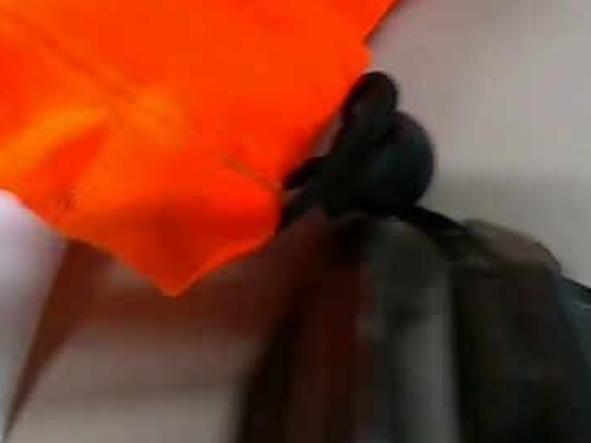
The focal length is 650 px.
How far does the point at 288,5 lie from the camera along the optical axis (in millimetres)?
94

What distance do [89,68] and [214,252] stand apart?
0.096 ft

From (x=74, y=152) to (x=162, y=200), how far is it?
0.012 metres

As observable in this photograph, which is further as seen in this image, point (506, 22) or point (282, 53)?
point (506, 22)

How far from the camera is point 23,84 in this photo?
0.078 meters

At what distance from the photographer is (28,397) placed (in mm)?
81

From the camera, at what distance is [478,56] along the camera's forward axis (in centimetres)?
12.0

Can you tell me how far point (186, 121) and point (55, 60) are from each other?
18 millimetres

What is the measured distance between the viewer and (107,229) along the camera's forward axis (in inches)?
2.95

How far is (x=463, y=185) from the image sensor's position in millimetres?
102

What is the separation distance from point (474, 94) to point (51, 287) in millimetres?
77

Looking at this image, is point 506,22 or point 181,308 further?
point 506,22

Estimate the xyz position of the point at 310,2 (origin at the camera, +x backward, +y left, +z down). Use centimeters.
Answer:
(-9.8, -0.2, -3.4)

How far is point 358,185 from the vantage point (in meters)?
0.089

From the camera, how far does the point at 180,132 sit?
0.078 m

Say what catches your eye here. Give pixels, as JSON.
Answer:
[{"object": "black cord toggle", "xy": [387, 158]}]

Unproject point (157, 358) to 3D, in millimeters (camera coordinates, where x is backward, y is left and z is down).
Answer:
(-83, 17, 17)
